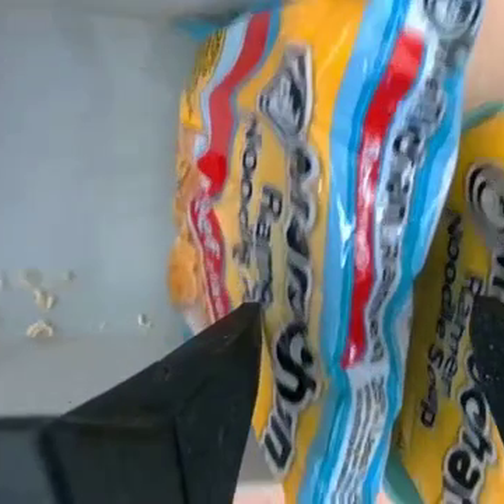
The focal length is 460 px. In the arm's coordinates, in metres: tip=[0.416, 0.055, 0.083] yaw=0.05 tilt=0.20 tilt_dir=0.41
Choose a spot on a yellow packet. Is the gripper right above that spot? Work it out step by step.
Yellow packet: at (332, 210)
Going straight down, the gripper lands at: (305, 238)
Offset right in the picture ≈ -0.011 m (measured in the arm's xy plane; from this camera angle, the point appears right of the landing spot)
Offset up in the picture ≈ 0.033 m
Picture right, in the arm's axes = (cos(yaw), sin(yaw)) = (cos(0.05), sin(0.05)) = (0.999, 0.050)
Picture up, in the arm's axes = (-sin(yaw), cos(yaw)) = (-0.050, 0.999)
Move = offset right · picture right + offset up · picture up = -0.011 · (0.999, 0.050) + 0.033 · (-0.050, 0.999) = (-0.013, 0.032) m
Target = tip + move = (0.416, 0.055) + (-0.013, 0.032) = (0.403, 0.087) m
Distance to move = √((-0.013)² + 0.032²) = 0.035 m
Lined up (within 0.02 m)? 0.035 ≥ 0.02, so no
